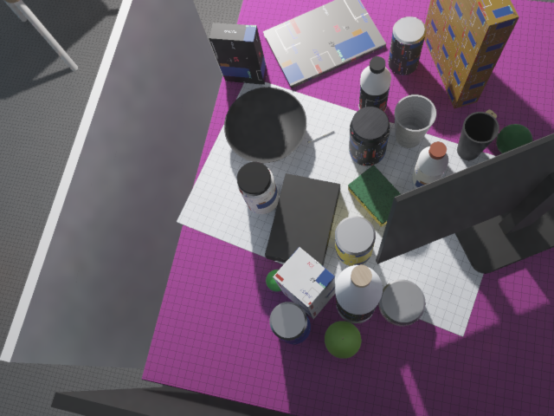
**The jar located at <369, 135> or the bottle located at <357, 293>, which one's closer?**
The bottle.

**Estimate depth: the ball located at <512, 138>. (in cm) No need to be exact.**
104 cm.

**Guess how far the bowl located at <265, 125> is from the lens. (in cm) No need to be exact.**
117 cm.

**From the camera, how far is point <453, 407>, in cm? No need to be exact.**
96 cm.

